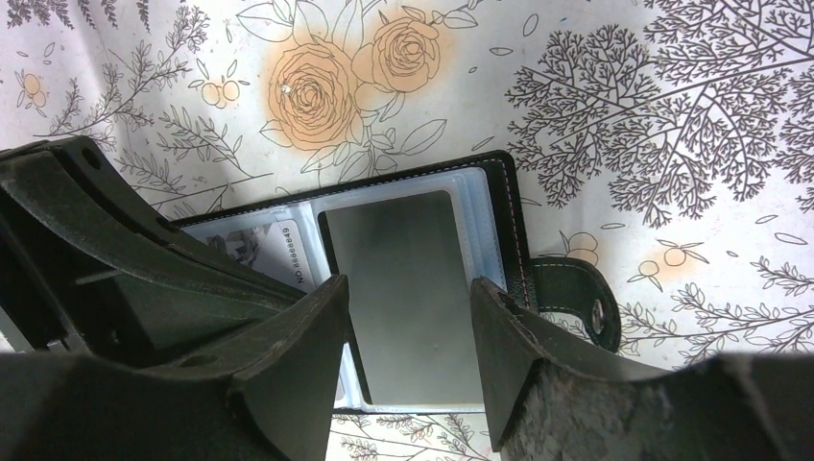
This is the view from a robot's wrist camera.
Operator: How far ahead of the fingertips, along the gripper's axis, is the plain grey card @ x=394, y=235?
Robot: Approximately 0.023 metres
